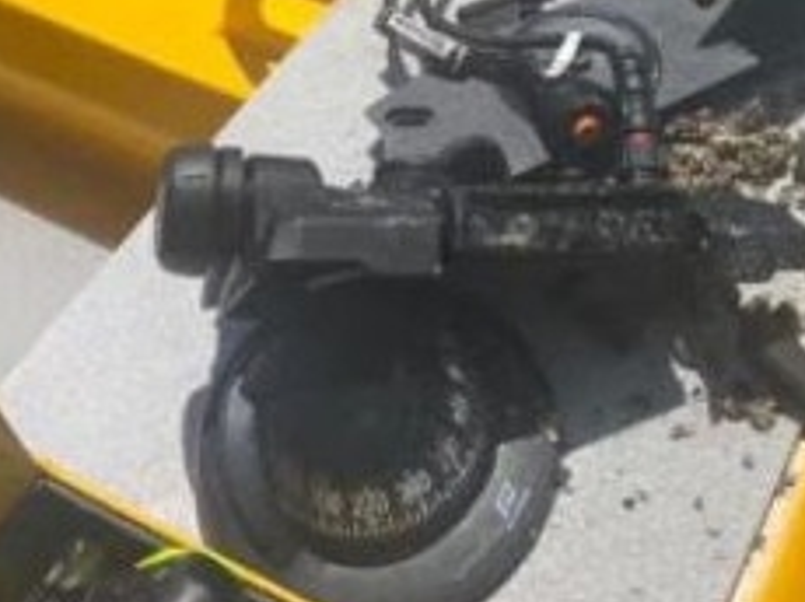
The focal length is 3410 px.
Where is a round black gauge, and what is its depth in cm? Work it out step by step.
Position in the image: (376, 449)
Endpoints: (215, 379), (544, 519)
Span in pixels = √((544 − 215)² + (519 − 379)²) = 358 px
Actual span ≈ 12.8 cm
Distance = focal length × actual span / span in pixels = 3410 × 12.8 / 358 = 121.9 cm
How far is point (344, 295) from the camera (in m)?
1.23
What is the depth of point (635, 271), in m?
1.25
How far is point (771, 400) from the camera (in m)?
1.24
